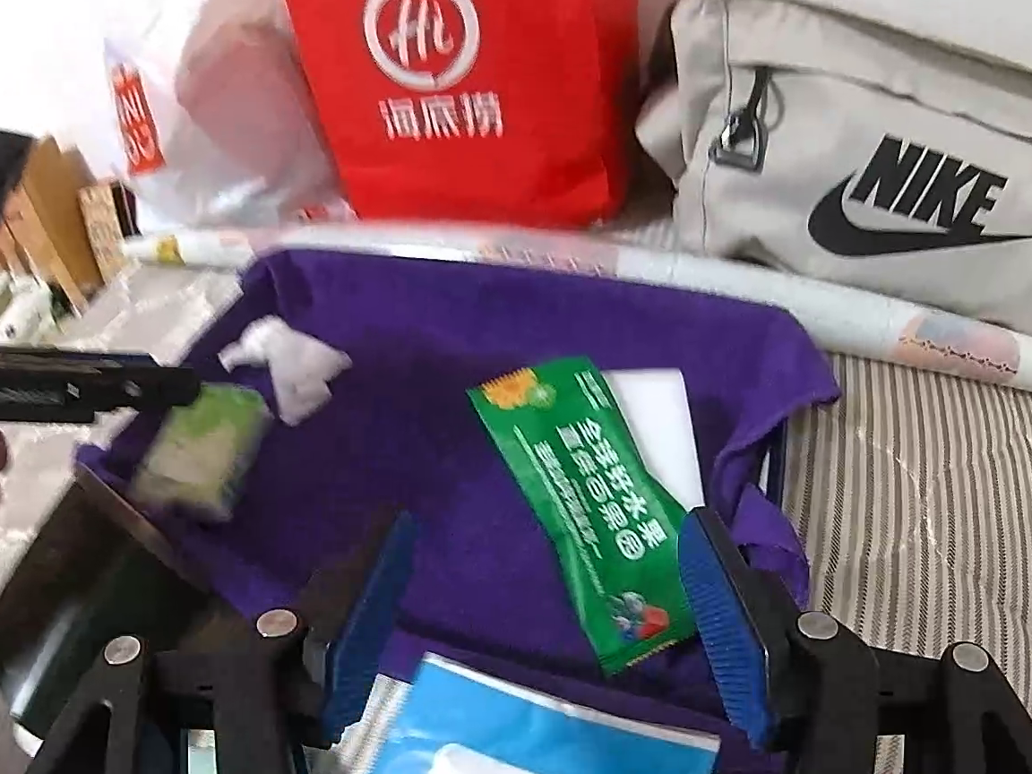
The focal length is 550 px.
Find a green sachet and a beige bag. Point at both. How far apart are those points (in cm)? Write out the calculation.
Green sachet: at (581, 508), depth ~ 19.5 cm
Beige bag: at (895, 150), depth ~ 23.5 cm
Offset in the image plane ~ 24.2 cm
Depth offset = 23.5 - 19.5 = 4.0 cm
Distance = sqrt(offset in the image plane**2 + depth offset**2) = sqrt(24.2**2 + 4.0**2) = 24.5 cm
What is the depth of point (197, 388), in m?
0.211
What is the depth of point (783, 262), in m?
0.291
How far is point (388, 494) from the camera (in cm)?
24.8
